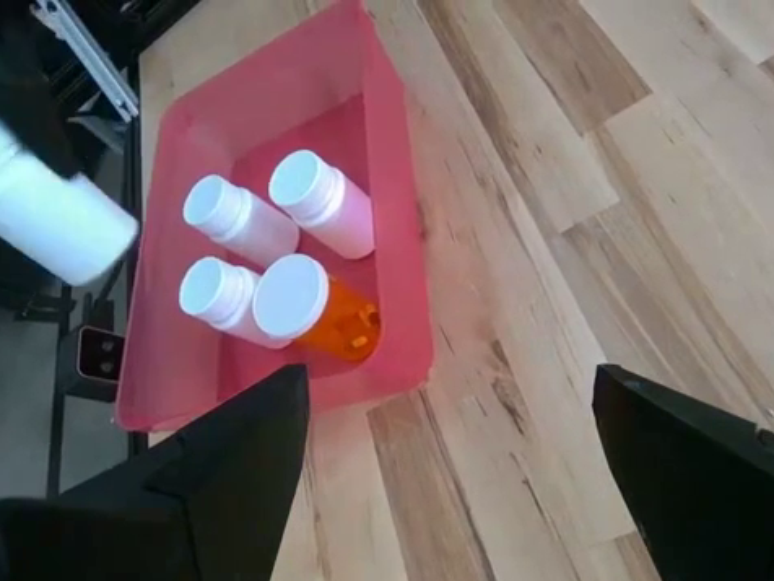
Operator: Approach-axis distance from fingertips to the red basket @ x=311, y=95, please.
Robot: 333mm.
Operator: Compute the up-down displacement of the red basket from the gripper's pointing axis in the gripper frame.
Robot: 56mm up.
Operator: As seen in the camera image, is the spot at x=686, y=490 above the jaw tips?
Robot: No.
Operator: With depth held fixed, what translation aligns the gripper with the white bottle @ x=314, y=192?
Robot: 63mm to the left and 6mm up.
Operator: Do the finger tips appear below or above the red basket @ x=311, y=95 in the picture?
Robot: Below.
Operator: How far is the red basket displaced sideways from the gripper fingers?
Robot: 86mm to the left.
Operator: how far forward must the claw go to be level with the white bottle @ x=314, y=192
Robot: 194mm.
